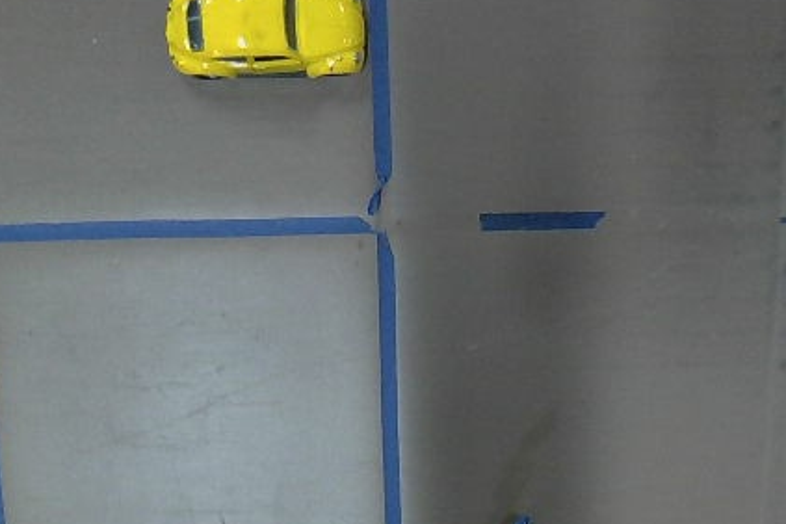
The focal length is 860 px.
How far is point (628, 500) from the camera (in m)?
0.551
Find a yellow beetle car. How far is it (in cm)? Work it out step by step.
Position in the image: (223, 30)
Opposite edges: (166, 29), (365, 29)
Span in the image = 365 - 166 = 199 px
True span ≈ 10.6 cm
Depth = focal length · true span / span in the image = 860 · 10.6 / 199 = 45.8 cm
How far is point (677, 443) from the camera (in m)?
0.545
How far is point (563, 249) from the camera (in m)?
0.518
